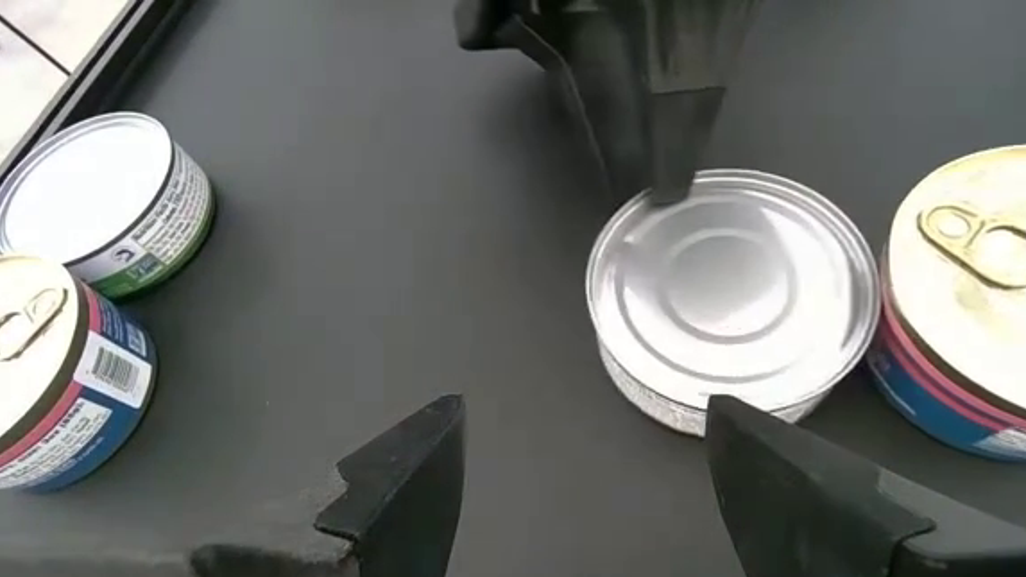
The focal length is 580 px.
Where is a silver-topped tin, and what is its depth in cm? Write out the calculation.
Position in the image: (735, 296)
Edge pixels: (594, 318), (875, 277)
Size in the image = sqrt((875 - 594)**2 + (318 - 277)**2) = 284 px
True size ~ 8.1 cm
Depth = focal length * true size / size in the image = 580 * 8.1 / 284 = 16.5 cm
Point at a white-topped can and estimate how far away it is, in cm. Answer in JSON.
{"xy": [102, 203], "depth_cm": 24.8}
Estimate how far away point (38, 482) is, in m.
0.212
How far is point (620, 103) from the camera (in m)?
0.192
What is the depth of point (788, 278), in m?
0.170
